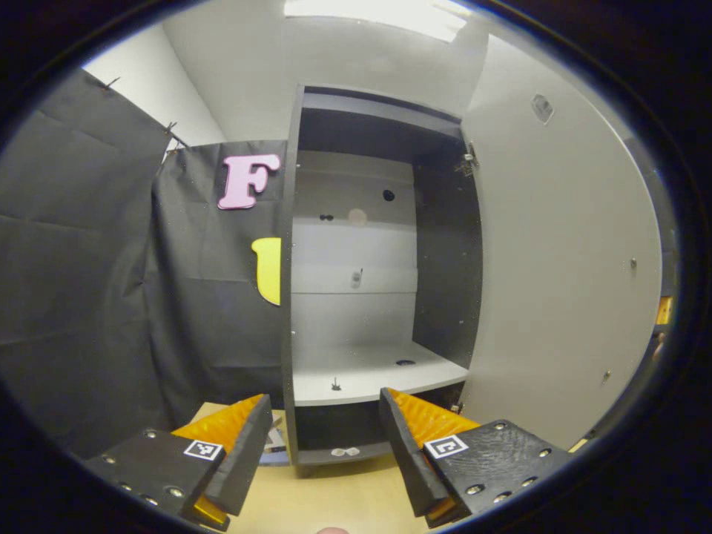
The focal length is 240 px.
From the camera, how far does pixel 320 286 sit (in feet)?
2.08

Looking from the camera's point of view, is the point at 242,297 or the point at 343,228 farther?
the point at 242,297

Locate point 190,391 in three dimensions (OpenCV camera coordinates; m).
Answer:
(-0.704, 0.637, 0.721)

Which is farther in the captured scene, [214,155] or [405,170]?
[214,155]

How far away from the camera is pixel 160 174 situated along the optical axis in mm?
790

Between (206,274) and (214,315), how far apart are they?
195mm

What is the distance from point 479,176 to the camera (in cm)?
43.2

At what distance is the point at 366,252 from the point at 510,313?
0.43 meters

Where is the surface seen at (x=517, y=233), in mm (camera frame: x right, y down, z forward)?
(294, -68, 352)

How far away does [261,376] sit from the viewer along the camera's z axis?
32.67 inches

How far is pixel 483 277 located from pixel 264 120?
2985 mm

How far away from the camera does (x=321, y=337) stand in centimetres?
63.6

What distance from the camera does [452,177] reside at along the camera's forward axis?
535mm

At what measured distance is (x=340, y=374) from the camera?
0.45m

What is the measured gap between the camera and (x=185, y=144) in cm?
101.6

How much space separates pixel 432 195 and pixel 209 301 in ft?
3.00

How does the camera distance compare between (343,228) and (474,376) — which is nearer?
(474,376)

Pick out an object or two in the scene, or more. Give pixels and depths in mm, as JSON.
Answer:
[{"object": "dark grey cabinet", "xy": [361, 245], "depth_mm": 671}, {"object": "small dark peg", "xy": [334, 385], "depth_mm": 399}]
